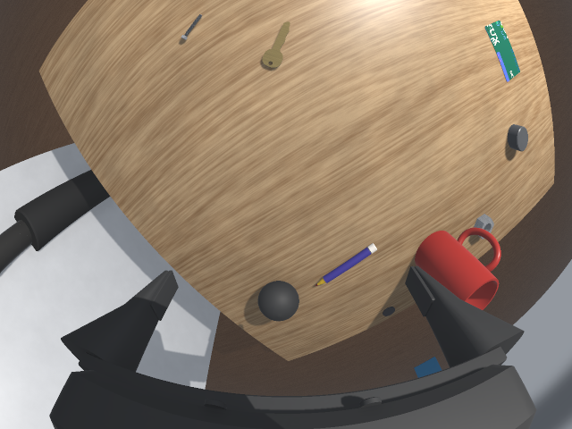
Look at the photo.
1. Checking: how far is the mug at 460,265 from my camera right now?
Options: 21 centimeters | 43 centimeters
21 centimeters
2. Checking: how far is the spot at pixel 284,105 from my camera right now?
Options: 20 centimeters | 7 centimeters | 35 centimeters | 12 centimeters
20 centimeters
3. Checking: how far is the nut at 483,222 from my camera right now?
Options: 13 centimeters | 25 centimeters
25 centimeters
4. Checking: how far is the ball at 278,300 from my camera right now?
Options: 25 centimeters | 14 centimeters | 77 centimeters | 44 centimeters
25 centimeters
